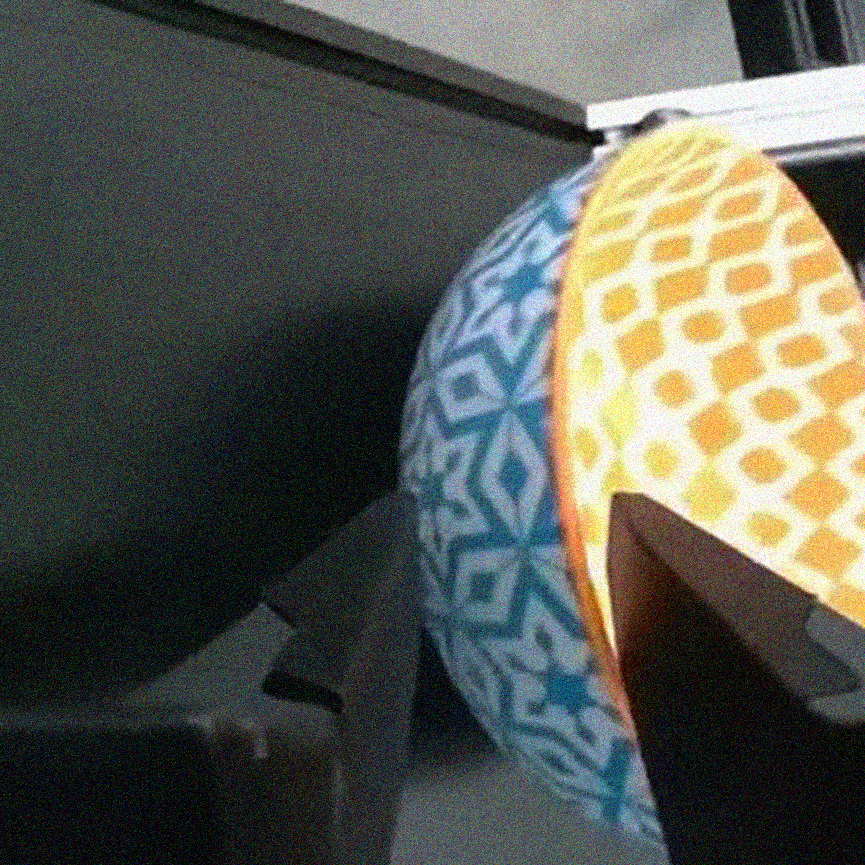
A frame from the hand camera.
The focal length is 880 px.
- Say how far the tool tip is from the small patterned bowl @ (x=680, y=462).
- 92 millimetres
